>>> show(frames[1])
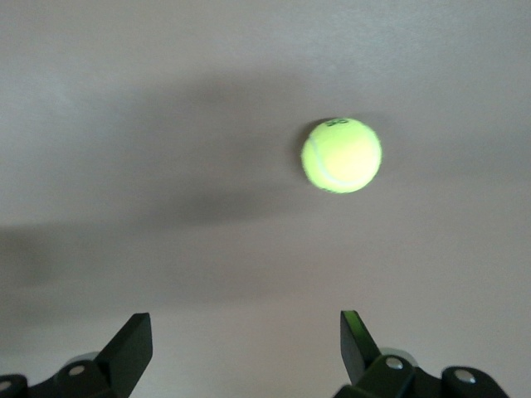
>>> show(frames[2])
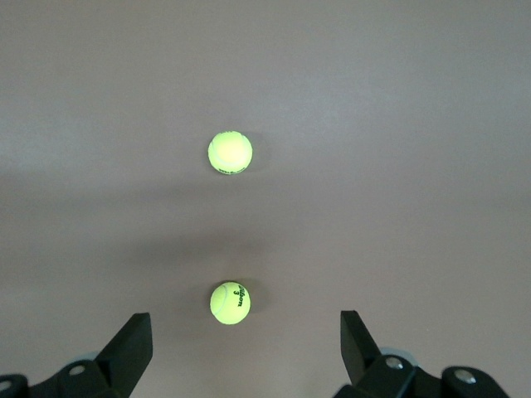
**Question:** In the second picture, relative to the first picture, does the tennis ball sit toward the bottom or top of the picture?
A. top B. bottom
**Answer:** B

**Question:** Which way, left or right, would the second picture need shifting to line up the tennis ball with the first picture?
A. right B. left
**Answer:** A

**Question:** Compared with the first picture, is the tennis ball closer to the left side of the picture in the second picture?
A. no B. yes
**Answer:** B

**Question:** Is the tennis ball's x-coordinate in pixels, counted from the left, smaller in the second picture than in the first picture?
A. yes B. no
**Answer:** A

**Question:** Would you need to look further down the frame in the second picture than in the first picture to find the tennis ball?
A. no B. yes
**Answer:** B

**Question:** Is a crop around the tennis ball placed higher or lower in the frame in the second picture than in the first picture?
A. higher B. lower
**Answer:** B

